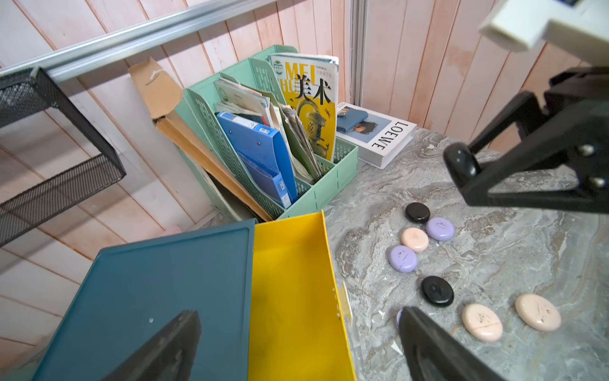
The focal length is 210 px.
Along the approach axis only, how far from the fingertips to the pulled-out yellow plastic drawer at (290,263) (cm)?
15.0cm

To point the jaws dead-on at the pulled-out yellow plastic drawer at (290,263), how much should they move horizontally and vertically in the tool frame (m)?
left: 0.011m; down: 0.115m

